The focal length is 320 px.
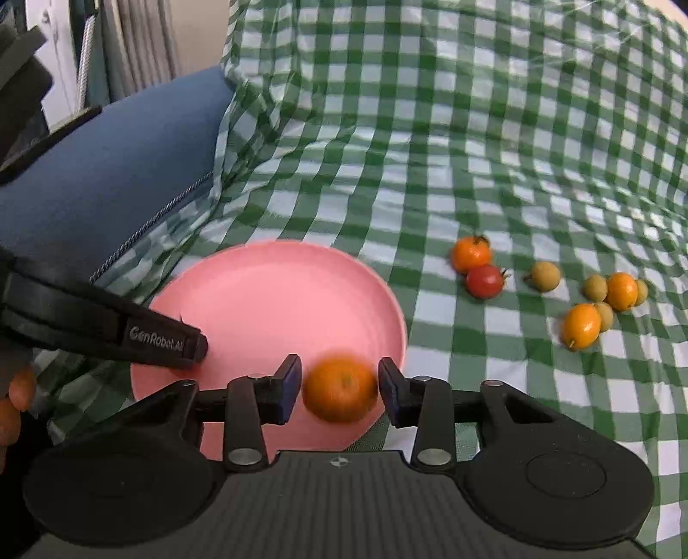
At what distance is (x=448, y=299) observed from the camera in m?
0.266

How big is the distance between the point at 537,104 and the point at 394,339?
477 millimetres

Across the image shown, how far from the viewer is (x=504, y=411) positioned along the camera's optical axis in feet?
0.232

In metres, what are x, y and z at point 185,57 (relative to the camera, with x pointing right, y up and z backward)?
(-0.474, 0.707, -0.713)

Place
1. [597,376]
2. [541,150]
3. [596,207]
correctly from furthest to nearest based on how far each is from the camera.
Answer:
[541,150]
[596,207]
[597,376]

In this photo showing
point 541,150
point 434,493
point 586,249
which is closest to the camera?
point 434,493

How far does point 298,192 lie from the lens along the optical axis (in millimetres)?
366

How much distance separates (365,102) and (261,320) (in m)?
0.418

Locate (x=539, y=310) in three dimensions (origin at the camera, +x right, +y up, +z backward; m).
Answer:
(0.177, -0.020, -0.248)

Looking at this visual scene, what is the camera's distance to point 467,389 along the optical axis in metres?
0.202

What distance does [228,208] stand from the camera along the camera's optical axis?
1.162 ft

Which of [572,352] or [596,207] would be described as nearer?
[572,352]

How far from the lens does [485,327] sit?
24.0 centimetres

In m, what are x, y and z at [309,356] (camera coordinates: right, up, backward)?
(-0.021, -0.048, -0.222)

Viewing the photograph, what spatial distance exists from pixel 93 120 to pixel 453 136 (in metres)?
0.510

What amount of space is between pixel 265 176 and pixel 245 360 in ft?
0.945

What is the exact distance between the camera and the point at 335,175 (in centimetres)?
41.6

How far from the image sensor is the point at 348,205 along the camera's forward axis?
358 mm

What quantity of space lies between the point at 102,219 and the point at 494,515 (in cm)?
34.2

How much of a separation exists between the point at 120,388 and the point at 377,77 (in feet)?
1.784

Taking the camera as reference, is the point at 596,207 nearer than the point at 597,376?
No

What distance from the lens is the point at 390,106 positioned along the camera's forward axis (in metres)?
0.466

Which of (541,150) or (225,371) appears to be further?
(541,150)
